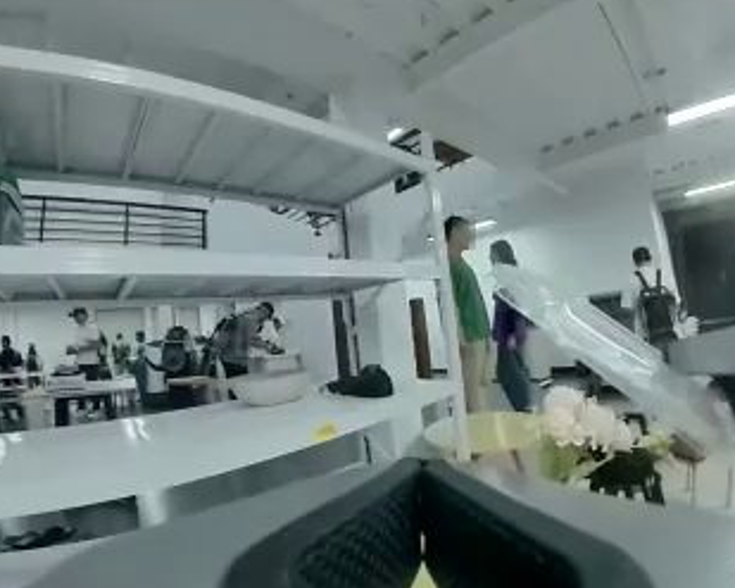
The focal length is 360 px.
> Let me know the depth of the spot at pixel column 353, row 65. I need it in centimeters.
188.7 centimeters
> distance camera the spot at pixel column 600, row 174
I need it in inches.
155.4 inches
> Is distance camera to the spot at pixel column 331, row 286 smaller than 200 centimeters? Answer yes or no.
yes
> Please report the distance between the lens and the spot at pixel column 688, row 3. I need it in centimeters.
125.6 centimeters
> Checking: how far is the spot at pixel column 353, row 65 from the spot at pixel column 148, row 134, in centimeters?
139.9 centimeters
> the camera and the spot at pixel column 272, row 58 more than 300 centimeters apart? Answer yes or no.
no
